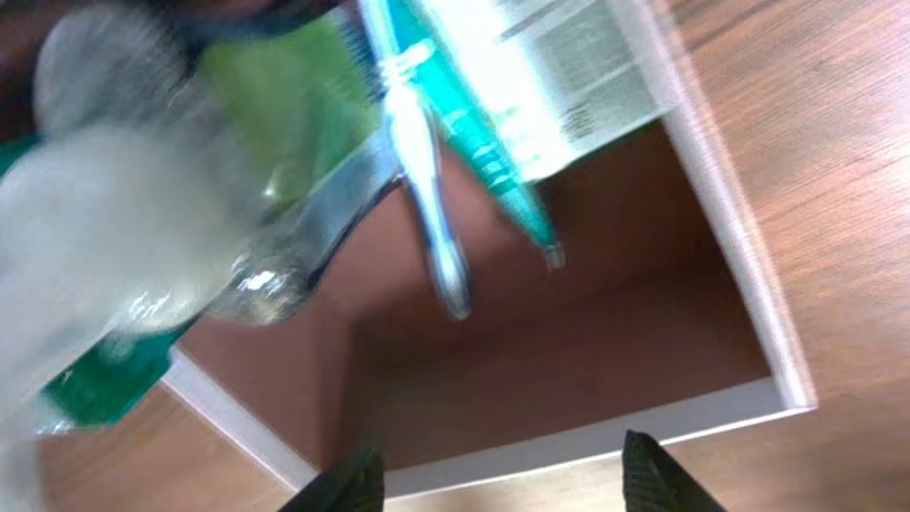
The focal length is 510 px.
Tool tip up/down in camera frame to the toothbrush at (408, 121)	Up.
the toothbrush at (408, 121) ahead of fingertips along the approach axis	11.3 cm.
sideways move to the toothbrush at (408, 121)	3.0 cm left.
